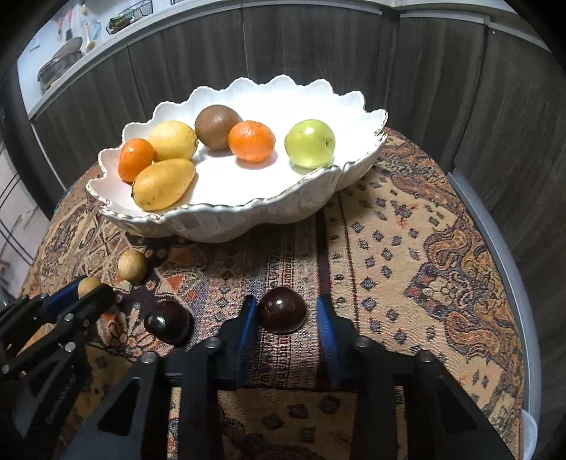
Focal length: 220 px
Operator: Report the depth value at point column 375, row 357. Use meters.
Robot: Close to 0.067 meters.
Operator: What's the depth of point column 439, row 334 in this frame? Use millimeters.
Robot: Depth: 108 millimeters.
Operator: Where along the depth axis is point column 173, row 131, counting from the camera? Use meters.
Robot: It's 0.185 meters away.
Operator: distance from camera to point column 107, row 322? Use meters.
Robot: Roughly 0.121 meters from the viewpoint.
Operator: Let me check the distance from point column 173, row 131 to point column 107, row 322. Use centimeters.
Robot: Looks like 19.1 centimeters.
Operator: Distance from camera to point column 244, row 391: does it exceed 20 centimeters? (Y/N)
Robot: N
